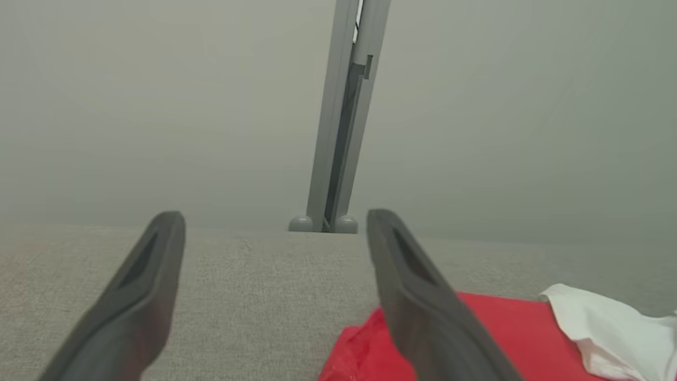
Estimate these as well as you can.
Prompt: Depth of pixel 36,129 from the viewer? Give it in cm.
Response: around 59.5 centimeters

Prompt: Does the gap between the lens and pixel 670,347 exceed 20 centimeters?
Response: yes

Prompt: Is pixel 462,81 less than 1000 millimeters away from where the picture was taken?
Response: yes

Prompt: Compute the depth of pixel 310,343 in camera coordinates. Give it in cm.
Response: around 28.9 centimeters

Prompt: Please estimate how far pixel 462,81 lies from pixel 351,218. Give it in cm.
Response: around 26.9 centimeters

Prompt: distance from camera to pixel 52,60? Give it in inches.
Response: around 22.1 inches

